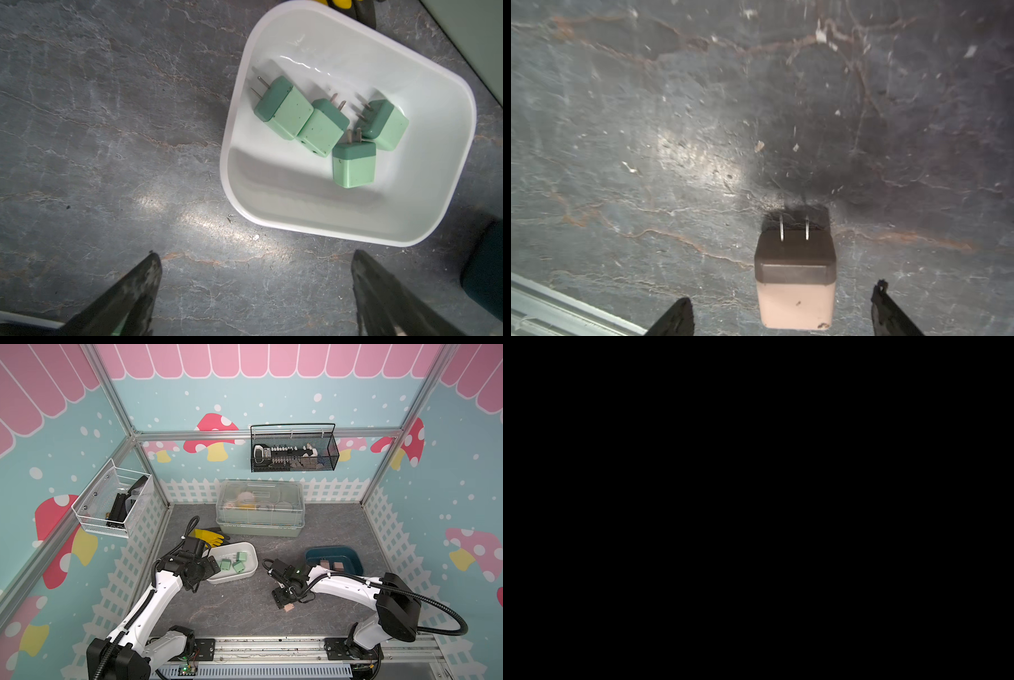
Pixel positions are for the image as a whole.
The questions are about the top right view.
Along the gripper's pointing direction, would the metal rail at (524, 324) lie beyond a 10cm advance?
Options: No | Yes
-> No
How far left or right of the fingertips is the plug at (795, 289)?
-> Right by 0.7cm.
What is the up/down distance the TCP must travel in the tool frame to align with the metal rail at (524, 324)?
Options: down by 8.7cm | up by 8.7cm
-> down by 8.7cm
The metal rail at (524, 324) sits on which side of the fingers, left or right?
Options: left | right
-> left
